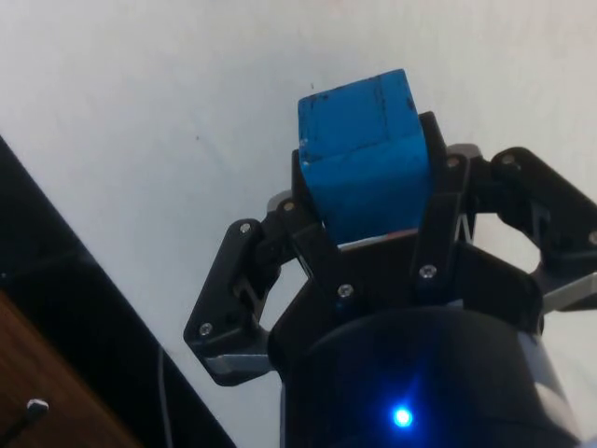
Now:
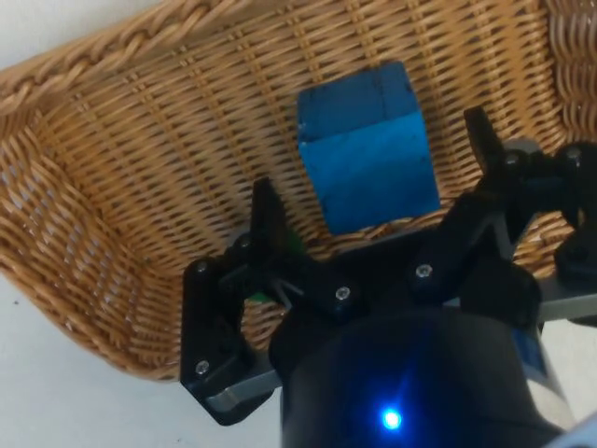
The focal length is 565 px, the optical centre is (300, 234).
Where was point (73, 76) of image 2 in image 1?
out of view
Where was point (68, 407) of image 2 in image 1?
[98, 69]
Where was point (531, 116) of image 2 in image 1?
out of view
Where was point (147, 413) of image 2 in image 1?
[172, 91]
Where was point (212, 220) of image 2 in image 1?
out of view
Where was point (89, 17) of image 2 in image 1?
out of view
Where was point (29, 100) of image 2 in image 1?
out of view
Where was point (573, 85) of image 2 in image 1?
out of view
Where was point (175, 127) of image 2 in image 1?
out of view
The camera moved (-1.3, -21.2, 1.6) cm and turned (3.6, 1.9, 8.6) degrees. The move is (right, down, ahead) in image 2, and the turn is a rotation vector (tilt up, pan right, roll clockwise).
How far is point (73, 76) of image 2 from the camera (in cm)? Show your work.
In image 1: out of view, so can't triangulate
Depth ≈ 21.2 cm
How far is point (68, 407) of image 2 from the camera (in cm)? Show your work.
In image 1: (98, 69)
Lens distortion: small
With the camera's turn undone = (98, 69) rotated by (-3.6, -1.9, -8.6) degrees = (60, 138)
Shift in y = 138 - 407 = -269 px
Pixels from centre = 138 - 234 = -96 px
Depth = (focal length · move down - pixels from centre · move ahead) / shift = (565 · (-21.2) - (-96) · 1.6) / (-269) = (-11978 - (-153.6)) / (-269) = -11824.4 / (-269) = 44.0 cm
